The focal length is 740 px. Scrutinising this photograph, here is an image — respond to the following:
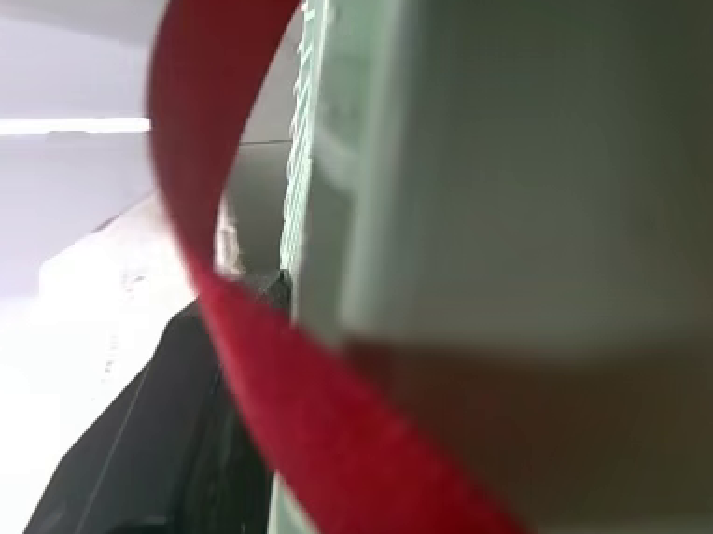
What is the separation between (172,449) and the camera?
0.064m

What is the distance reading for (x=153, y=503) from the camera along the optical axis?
0.060 m

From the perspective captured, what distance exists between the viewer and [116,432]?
6.7cm

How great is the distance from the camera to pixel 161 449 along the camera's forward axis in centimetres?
6.4

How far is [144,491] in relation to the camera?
0.201 feet

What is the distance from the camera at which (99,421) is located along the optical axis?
6.8 cm

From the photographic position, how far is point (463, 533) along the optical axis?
0.060m

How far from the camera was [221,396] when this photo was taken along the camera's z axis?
0.068m

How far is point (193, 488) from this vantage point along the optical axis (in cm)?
6.2
